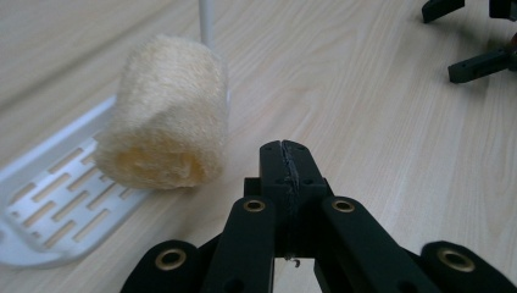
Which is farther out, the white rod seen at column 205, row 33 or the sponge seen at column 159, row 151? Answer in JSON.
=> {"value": "white rod"}
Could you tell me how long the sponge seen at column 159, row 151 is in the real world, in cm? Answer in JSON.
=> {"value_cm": 8.5}
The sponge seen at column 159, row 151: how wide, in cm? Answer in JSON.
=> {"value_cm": 5.6}
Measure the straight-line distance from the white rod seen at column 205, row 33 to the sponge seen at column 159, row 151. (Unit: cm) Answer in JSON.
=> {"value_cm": 8.5}
